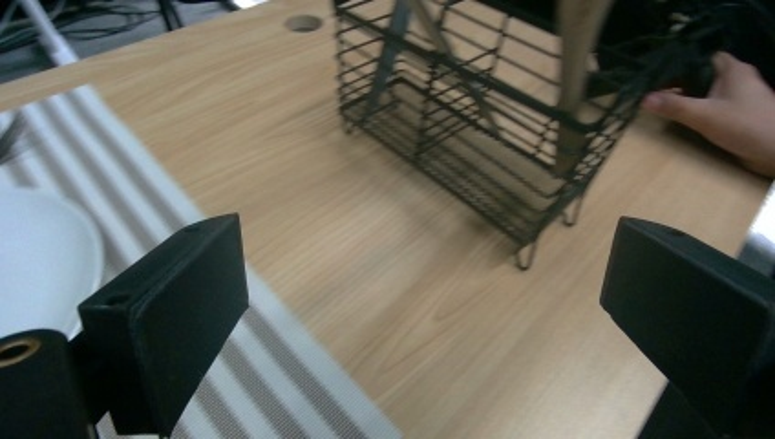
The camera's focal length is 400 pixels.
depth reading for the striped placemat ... 9.2 inches.
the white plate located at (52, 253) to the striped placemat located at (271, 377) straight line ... 7.1 inches.
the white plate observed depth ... 10.6 inches.
